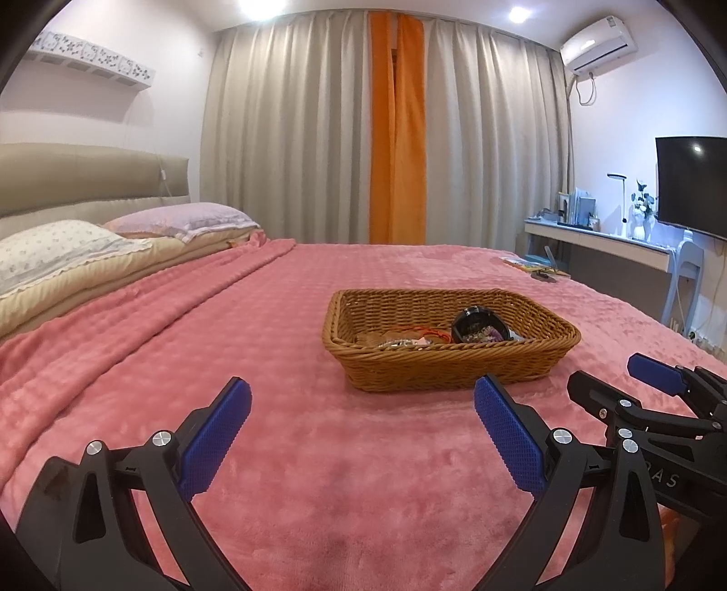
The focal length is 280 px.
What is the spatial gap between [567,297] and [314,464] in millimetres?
716

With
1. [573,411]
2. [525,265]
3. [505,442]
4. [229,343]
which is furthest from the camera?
[525,265]

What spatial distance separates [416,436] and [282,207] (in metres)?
2.03

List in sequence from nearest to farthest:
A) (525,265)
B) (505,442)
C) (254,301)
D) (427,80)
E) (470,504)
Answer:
(505,442) < (470,504) < (254,301) < (525,265) < (427,80)

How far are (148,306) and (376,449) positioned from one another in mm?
523

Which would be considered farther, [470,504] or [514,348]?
[514,348]

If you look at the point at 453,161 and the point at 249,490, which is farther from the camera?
the point at 453,161

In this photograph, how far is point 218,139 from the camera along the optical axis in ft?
5.85

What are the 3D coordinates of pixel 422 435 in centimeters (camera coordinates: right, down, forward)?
(5.0, 11.2, 21.1)

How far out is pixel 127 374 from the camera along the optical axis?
0.825ft

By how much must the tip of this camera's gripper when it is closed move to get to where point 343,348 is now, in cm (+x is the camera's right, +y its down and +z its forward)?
(-1.7, 0.5, 10.3)

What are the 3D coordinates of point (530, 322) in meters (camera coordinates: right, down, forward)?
(0.235, 0.029, 0.341)

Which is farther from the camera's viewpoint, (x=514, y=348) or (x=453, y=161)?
(x=453, y=161)

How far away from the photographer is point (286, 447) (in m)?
0.20

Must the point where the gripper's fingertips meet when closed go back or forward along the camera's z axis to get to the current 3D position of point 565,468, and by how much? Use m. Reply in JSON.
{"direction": "back", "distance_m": 0.085}

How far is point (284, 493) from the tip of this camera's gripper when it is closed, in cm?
11.1

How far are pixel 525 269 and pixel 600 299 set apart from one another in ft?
1.10

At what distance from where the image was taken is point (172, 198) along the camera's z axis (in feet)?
4.25

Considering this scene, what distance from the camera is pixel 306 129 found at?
1.78 m

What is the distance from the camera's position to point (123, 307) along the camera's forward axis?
41.9 cm

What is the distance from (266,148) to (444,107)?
4.634ft

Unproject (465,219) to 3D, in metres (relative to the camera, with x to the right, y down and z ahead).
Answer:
(0.788, -0.627, 1.997)

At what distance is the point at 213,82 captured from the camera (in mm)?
1604

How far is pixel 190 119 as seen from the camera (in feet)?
5.00

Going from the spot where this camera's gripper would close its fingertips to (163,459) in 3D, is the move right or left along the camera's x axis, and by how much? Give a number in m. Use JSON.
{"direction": "left", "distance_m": 0.052}

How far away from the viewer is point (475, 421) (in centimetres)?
22.1

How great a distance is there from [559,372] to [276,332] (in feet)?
1.31
